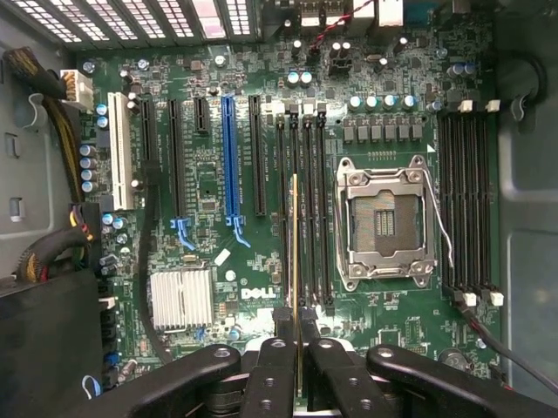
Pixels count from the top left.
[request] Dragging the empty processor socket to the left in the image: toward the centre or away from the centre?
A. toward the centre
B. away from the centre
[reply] A.
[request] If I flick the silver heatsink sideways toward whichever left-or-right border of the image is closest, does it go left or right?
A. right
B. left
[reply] B.
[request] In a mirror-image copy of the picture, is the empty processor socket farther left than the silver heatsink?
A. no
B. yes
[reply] B.
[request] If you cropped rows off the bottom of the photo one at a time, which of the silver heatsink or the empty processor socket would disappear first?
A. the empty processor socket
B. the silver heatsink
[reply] B.
